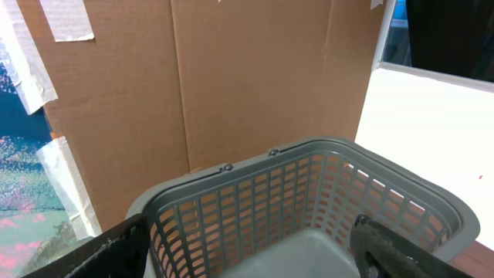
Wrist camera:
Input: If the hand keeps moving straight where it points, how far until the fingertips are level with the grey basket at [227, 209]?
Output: The grey basket at [227, 209] lies ahead of the gripper tips, along the gripper axis, by 27.7 centimetres.
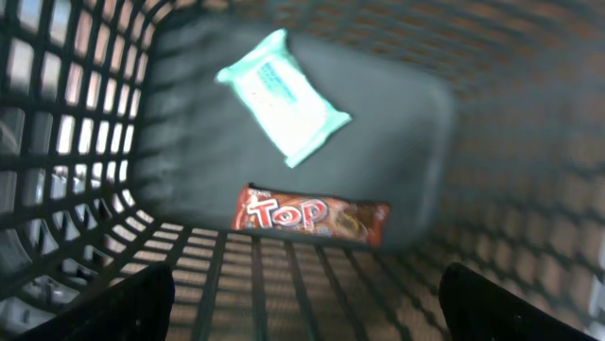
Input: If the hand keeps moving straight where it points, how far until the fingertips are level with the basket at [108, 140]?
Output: The basket at [108, 140] lies ahead of the gripper tips, along the gripper axis, by 19.1 centimetres.
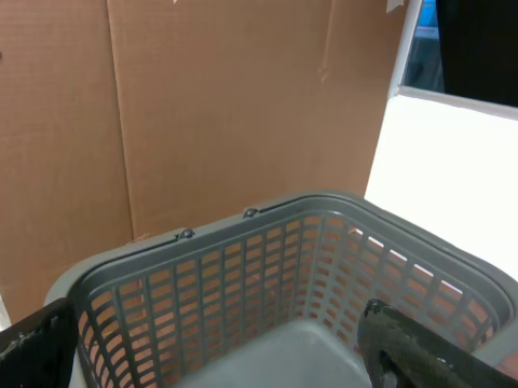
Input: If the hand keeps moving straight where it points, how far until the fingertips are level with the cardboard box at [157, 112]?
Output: The cardboard box at [157, 112] lies ahead of the gripper tips, along the gripper axis, by 40.7 centimetres.
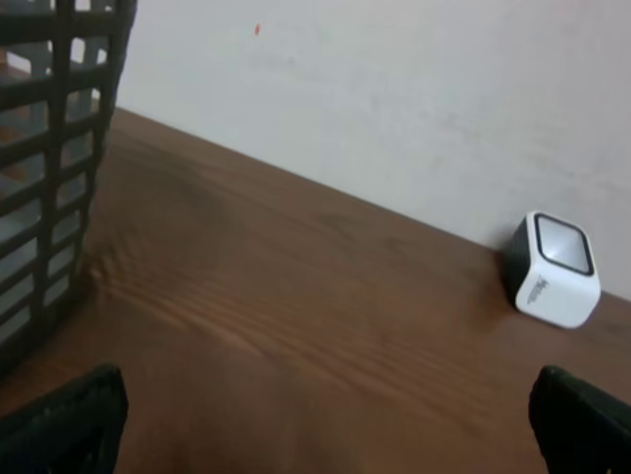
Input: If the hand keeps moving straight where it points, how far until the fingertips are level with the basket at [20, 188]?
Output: The basket at [20, 188] lies ahead of the gripper tips, along the gripper axis, by 9.6 centimetres.
